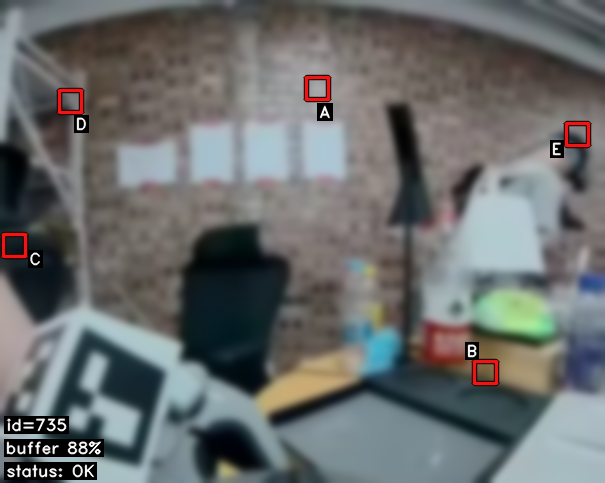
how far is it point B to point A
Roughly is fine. 5 feet
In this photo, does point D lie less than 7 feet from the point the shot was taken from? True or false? true
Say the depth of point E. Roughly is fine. 6 feet
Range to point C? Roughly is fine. 2 feet
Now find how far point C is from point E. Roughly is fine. 9 feet
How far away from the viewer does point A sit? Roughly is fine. 5 feet
